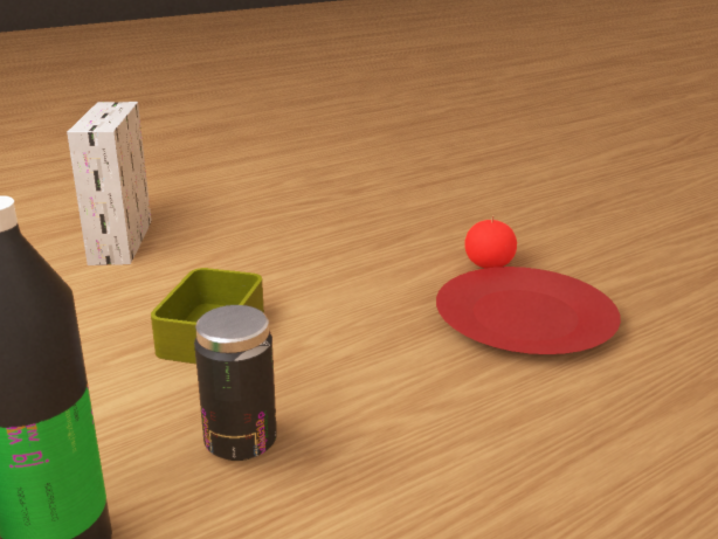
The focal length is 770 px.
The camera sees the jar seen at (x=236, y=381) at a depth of 71.2 cm.
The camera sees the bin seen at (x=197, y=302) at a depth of 102.9 cm.
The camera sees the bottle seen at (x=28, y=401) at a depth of 54.8 cm.
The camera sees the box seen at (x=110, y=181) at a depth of 109.1 cm.
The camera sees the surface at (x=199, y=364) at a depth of 72.0 cm.
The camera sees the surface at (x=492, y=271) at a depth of 110.3 cm.
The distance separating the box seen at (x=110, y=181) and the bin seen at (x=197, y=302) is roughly 22.8 cm.
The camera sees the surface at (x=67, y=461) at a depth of 58.6 cm.
